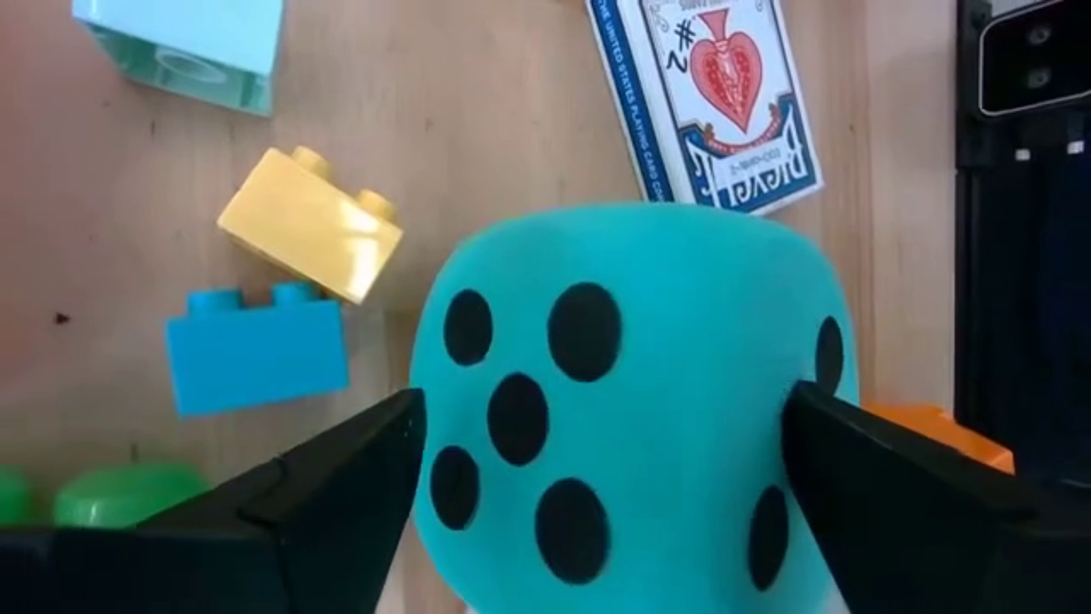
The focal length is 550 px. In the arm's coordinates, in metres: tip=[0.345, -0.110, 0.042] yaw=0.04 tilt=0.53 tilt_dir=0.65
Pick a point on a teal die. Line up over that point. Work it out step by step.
Teal die: pixel (631, 323)
Where the gripper would land: (601, 407)
Error right in the picture ≈ -0.006 m, ignoring height (the point only appears right of the landing spot because of the viewpoint)
Error up in the picture ≈ 0.018 m
Picture right, in the arm's axes = (cos(yaw), sin(yaw)) = (cos(0.04), sin(0.04)) = (0.999, 0.040)
Picture up, in the arm's axes = (-sin(yaw), cos(yaw)) = (-0.040, 0.999)
Move = error right × picture right + error up × picture up = -0.006 × (0.999, 0.040) + 0.018 × (-0.040, 0.999) = (-0.007, 0.018) m
Goal = tip + move = (0.345, -0.110) + (-0.007, 0.018) = (0.338, -0.092) m
Length of the move = √((-0.007)² + 0.018²) = 0.019 m
Lined up before moving (within 0.02 m)? 0.019 < 0.02, so yes
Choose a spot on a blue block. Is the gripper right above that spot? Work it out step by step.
Blue block: pixel (259, 355)
Where the gripper would land: (601, 407)
Error right in the picture ≈ -0.062 m
Error up in the picture ≈ 0.010 m
Picture right, in the arm's axes = (cos(yaw), sin(yaw)) = (cos(0.04), sin(0.04)) = (0.999, 0.040)
Picture up, in the arm's axes = (-sin(yaw), cos(yaw)) = (-0.040, 0.999)
Move = error right × picture right + error up × picture up = -0.062 × (0.999, 0.040) + 0.010 × (-0.040, 0.999) = (-0.062, 0.008) m
Goal = tip + move = (0.345, -0.110) + (-0.062, 0.008) = (0.283, -0.102) m
Length of the move = √((-0.062)² + 0.008²) = 0.063 m
Lined up (within 0.02 m)? 0.063 ≥ 0.02, so no
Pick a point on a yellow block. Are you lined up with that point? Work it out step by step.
Yellow block: pixel (328, 232)
Where the gripper would land: (601, 407)
Error right in the picture ≈ -0.048 m
Error up in the picture ≈ 0.036 m
Picture right, in the arm's axes = (cos(yaw), sin(yaw)) = (cos(0.04), sin(0.04)) = (0.999, 0.040)
Picture up, in the arm's axes = (-sin(yaw), cos(yaw)) = (-0.040, 0.999)
Move = error right × picture right + error up × picture up = -0.048 × (0.999, 0.040) + 0.036 × (-0.040, 0.999) = (-0.049, 0.034) m
Goal = tip + move = (0.345, -0.110) + (-0.049, 0.034) = (0.296, -0.076) m
Length of the move = √((-0.049)² + 0.034²) = 0.060 m
Lined up (within 0.02 m)? 0.060 ≥ 0.02, so no
